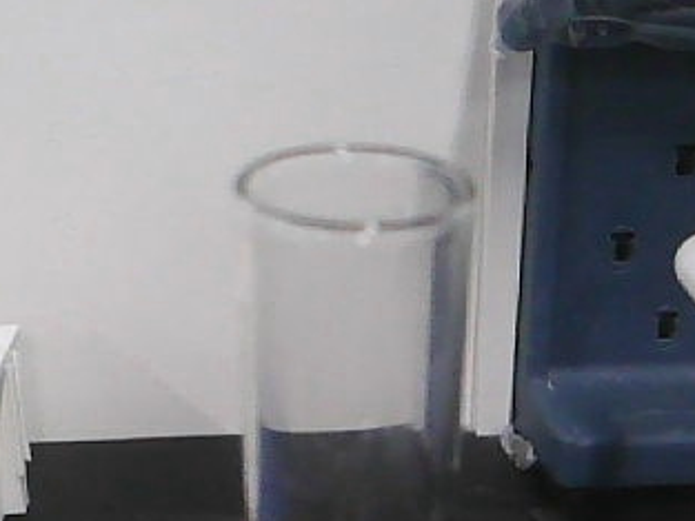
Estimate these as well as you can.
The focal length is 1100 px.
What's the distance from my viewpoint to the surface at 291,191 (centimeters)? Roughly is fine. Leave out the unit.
10
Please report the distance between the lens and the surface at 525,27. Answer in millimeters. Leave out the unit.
589
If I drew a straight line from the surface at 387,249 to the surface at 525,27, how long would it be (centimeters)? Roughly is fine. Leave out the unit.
52
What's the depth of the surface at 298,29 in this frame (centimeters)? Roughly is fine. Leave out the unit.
67
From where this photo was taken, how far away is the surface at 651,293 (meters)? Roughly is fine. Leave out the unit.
0.71
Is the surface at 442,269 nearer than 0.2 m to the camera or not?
Yes.
